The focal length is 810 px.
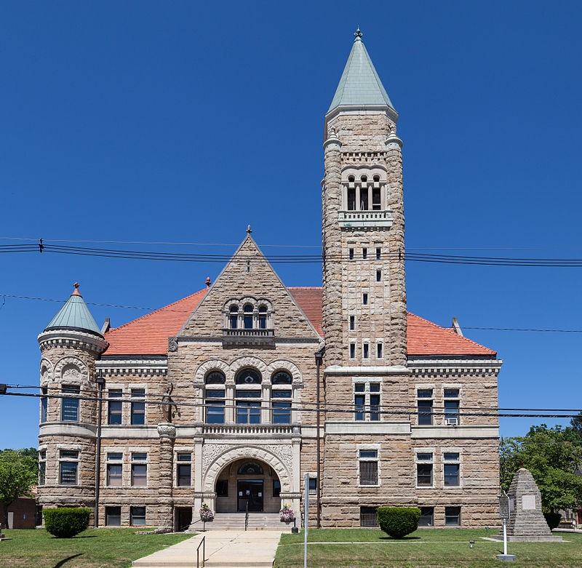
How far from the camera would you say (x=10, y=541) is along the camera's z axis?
33.7 m

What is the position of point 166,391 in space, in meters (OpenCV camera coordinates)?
(-6.80, 5.90, 44.66)

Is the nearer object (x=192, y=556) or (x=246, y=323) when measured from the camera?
(x=192, y=556)

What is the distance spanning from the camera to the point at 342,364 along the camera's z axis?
4400cm

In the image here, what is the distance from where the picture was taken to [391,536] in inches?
1369

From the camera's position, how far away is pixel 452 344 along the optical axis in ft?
152

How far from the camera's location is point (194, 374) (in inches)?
1779

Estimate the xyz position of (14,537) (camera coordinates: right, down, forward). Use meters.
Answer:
(-12.34, 11.35, 36.44)

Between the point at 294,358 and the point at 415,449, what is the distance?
830 cm

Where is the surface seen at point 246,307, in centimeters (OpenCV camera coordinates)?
(-254, 132, 4628)

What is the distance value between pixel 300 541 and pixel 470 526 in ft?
44.3

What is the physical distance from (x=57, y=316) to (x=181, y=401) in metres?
8.47

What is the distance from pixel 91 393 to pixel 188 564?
1914 cm

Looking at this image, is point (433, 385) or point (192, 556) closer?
point (192, 556)

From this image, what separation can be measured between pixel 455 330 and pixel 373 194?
35.4 ft

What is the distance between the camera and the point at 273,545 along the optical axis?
3272 cm

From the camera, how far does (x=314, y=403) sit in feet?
137

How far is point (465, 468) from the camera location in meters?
44.3

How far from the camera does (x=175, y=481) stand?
146 feet

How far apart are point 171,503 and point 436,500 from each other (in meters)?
14.3
